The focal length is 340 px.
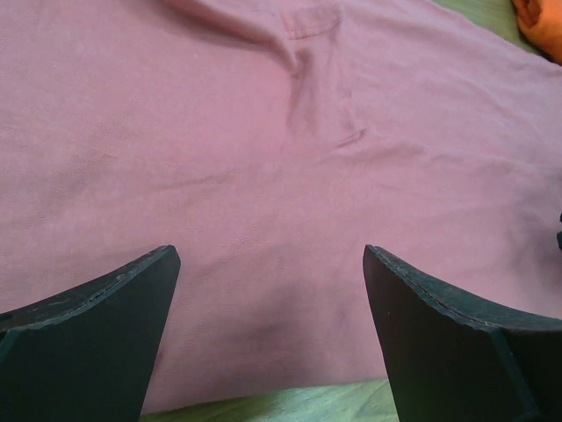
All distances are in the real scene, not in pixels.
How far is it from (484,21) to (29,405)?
1.669 ft

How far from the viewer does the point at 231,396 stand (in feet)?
0.48

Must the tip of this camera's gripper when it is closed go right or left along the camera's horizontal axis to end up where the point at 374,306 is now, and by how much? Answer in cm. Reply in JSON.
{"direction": "right", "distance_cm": 4.2}

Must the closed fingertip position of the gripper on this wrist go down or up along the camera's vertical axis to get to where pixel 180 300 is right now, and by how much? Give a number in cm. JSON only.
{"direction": "down", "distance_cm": 2.0}

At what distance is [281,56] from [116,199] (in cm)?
14.4

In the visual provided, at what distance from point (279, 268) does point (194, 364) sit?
5.9 cm

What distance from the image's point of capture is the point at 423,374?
0.09 metres

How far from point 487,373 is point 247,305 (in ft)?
0.37

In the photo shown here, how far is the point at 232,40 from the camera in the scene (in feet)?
0.70

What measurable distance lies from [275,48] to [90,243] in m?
0.17

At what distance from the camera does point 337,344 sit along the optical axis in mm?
174

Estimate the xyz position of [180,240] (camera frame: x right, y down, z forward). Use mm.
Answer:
(-47, 11, 158)

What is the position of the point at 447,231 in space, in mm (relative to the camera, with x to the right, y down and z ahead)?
(114, 11, 239)

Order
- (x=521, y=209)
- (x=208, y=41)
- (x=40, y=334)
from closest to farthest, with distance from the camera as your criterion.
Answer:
1. (x=40, y=334)
2. (x=208, y=41)
3. (x=521, y=209)

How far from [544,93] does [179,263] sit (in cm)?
46.1

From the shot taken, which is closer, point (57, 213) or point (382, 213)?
point (57, 213)

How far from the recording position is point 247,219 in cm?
17.6

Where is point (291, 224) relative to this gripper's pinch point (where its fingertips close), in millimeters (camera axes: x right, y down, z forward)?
(10, -12, 36)

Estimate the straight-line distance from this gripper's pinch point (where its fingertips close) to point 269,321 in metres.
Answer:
0.04

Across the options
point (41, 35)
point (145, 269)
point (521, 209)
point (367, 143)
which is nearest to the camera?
point (145, 269)

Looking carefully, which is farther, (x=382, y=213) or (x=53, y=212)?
(x=382, y=213)

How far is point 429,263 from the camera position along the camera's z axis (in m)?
0.22

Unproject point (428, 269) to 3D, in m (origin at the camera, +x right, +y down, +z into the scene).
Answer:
(0.093, 0.034, 0.218)

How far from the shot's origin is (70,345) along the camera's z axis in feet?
0.25

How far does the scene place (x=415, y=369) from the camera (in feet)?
0.31

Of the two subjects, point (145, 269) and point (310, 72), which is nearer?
point (145, 269)

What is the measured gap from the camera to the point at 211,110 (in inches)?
7.47
